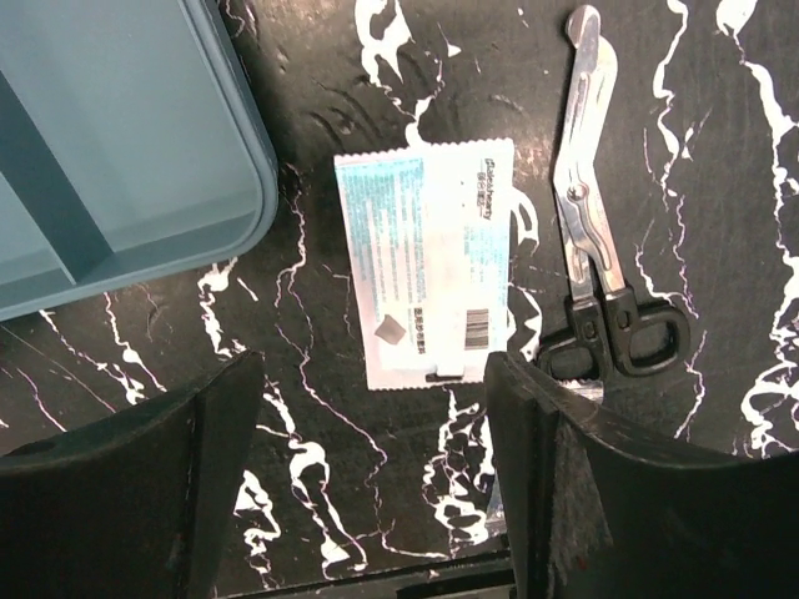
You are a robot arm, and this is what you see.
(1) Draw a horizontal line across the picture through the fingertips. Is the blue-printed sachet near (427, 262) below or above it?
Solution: above
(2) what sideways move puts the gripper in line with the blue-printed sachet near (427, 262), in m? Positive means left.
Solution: -0.019
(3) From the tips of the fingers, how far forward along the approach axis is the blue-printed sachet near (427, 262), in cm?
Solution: 4.6
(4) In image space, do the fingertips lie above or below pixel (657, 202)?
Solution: below
